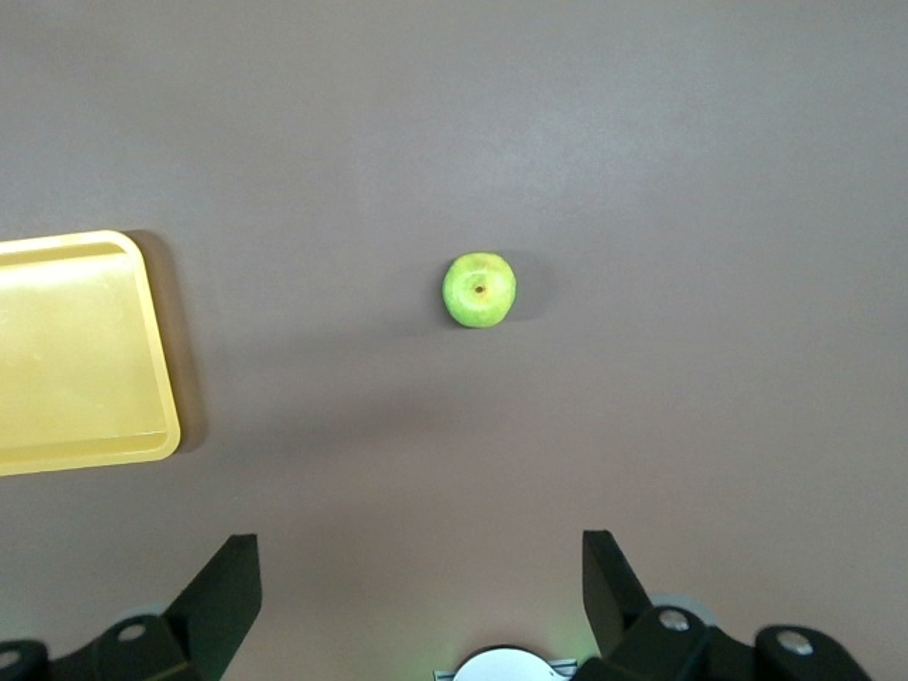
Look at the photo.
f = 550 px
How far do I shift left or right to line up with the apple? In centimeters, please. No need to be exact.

Right by 4 centimetres

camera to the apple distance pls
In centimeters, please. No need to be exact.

~55 centimetres

